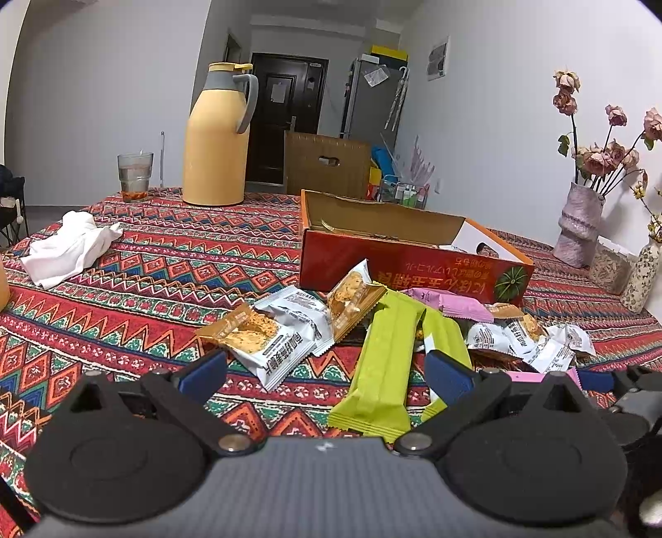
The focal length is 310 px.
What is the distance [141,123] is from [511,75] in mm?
2883

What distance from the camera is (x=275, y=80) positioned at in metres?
4.034

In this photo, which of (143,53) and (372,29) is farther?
(372,29)

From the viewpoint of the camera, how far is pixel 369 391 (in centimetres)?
19.4

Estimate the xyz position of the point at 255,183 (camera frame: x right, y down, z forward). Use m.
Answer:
(-1.074, -1.399, 4.445)

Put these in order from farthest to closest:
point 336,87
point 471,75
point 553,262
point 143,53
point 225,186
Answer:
point 336,87 > point 143,53 > point 471,75 > point 553,262 > point 225,186

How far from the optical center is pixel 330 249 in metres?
0.329

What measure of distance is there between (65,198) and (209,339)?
361.0 centimetres

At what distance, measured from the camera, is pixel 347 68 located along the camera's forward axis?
3.986 meters

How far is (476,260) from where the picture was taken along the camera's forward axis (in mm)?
349

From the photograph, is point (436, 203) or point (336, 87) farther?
point (336, 87)

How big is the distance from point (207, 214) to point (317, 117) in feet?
14.696

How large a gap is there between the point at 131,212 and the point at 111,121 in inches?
106.16

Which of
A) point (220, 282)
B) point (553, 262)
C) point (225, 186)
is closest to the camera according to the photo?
point (220, 282)

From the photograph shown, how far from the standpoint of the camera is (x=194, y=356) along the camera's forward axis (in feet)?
0.733

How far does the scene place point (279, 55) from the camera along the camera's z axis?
3.806 metres

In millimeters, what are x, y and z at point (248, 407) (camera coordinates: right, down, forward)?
(-52, 87, 190)

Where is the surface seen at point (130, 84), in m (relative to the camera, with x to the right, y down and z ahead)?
(-1.802, -1.773, 2.016)

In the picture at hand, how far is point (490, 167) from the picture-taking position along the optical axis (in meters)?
1.369

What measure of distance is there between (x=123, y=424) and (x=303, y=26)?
196.88 inches

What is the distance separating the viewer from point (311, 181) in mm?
1223

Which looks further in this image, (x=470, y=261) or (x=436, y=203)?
(x=436, y=203)

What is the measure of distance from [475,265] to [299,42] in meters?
4.906
